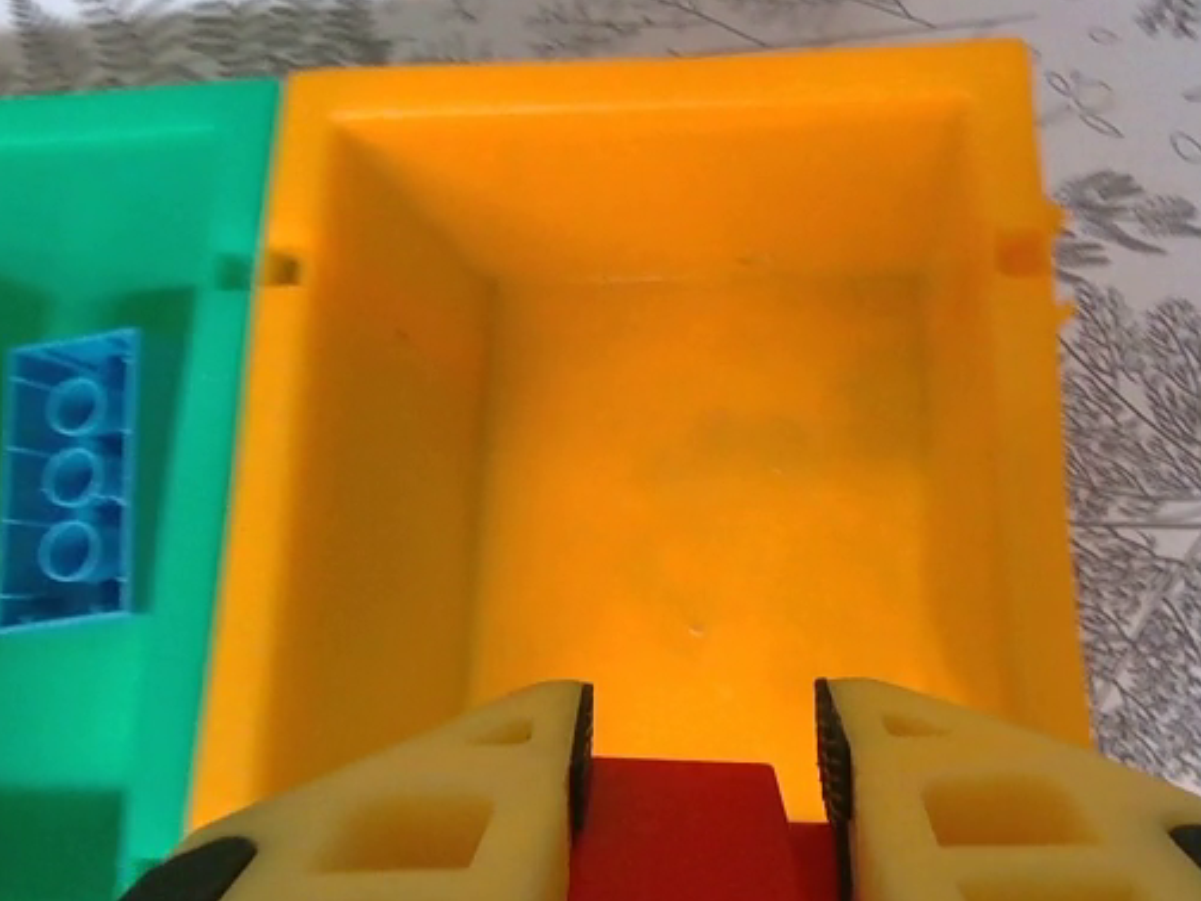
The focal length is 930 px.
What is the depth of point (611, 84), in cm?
15.0
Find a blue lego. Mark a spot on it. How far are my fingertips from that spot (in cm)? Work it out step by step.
Where the fingertips would meet: pixel (707, 725), depth ≈ 9.3 cm
Blue lego: pixel (72, 389), depth ≈ 20.8 cm
Ahead = object depth − fingertip depth = 20.8 − 9.3 = 11.5 cm
Right of the fingertips ≈ -14.2 cm
Down from the fingertips ≈ -3.1 cm
Straight-line distance = √(ahead² + right² + down²) = √(11.5² + (-14.2)² + (-3.1)²) = 18.5 cm
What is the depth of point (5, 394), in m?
0.222
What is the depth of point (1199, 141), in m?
0.210
